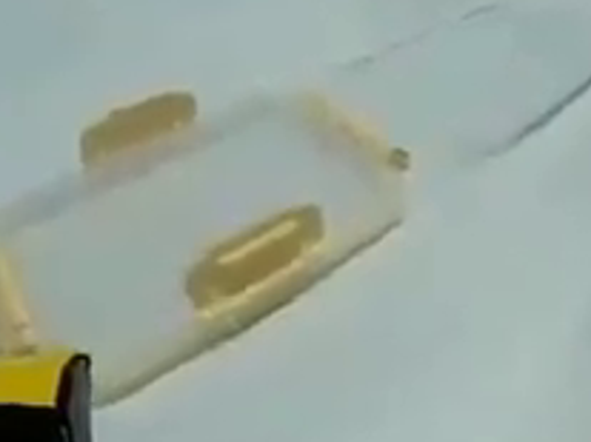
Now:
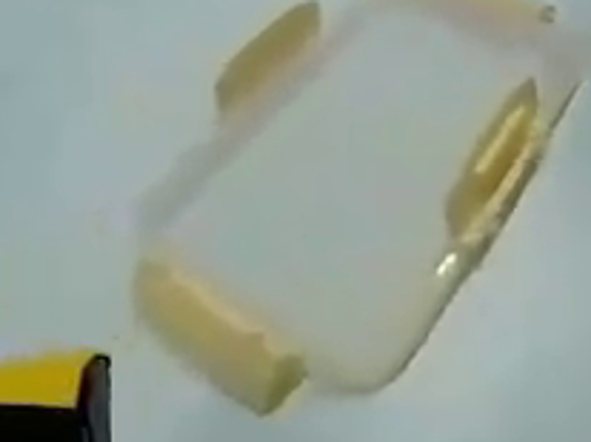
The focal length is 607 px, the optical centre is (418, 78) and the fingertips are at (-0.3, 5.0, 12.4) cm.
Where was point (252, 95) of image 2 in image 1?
[114, 155]
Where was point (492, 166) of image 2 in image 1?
[243, 263]
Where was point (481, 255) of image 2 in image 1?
[234, 333]
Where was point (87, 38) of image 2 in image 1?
[36, 74]
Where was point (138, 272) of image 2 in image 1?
out of view
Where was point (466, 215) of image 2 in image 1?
[208, 295]
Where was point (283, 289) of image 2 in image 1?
[68, 304]
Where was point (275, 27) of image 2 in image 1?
[142, 106]
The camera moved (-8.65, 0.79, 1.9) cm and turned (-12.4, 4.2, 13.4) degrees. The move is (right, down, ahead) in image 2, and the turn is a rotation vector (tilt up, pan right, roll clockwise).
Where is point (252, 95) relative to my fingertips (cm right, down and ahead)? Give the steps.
Match in image 1: (114, 155)
Lens distortion: too large to triangulate
Estimated depth ≈ 23.3 cm
Right of the camera = (x − centre x) × depth ÷ focal length = (252 − 418) × 23.3 ÷ 607 = -6.4 cm
Down from the camera = (y − centre y) × depth ÷ focal length = (95 − 78) × 23.3 ÷ 607 = 0.7 cm
From the fingertips = (right, down, depth) − fingertips = (-6.4, 0.7, 23.3) − (-0.3, 5.0, 12.4) = (-6.1, -4.3, 10.9) cm
If I closed now, would that point be between the fingertips? no
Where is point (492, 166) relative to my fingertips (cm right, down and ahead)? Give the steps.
Match in image 1: (243, 263)
Lens distortion: large, but it has little effect on this depth
Corrected for the turn = (243, 263) rotated by (12.4, -4.2, -13.4) degrees = (235, 169)
Parallax in x = 235 − 492 = -257 px
Pixels from centre = 235 − 418 = -183 px
Depth = (focal length × move right − pixels from centre × move ahead) ÷ parallax = (607 × (-8.65) − (-183) × 1.9) ÷ (-257) = (-5250.55 − (-347.7)) ÷ (-257) = -4902.85 ÷ (-257) = 19.1 cm
Right of the camera = (x − centre x) × depth ÷ focal length = (492 − 418) × 19.1 ÷ 607 = 2.3 cm
Down from the camera = (y − centre y) × depth ÷ focal length = (166 − 78) × 19.1 ÷ 607 = 2.8 cm
From the fingertips = (right, down, depth) − fingertips = (2.3, 2.8, 19.1) − (-0.3, 5.0, 12.4) = (2.6, -2.2, 6.7) cm
If I closed now, would that point be between the fingertips? no
